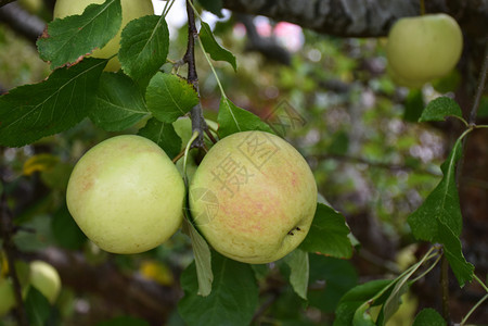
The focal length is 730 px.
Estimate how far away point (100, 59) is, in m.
0.441
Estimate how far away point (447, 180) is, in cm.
46.7
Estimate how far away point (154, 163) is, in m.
0.410
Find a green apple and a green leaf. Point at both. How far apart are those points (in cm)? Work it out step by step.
Green apple: at (253, 197), depth ≈ 40.1 cm
Green leaf: at (444, 217), depth ≈ 46.4 cm
Difference across the image ≈ 12.2 cm
Depth difference = 46.4 - 40.1 = 6.3 cm
Distance = √(difference across the image² + depth difference²) = √(12.2² + 6.3²) = 13.7 cm
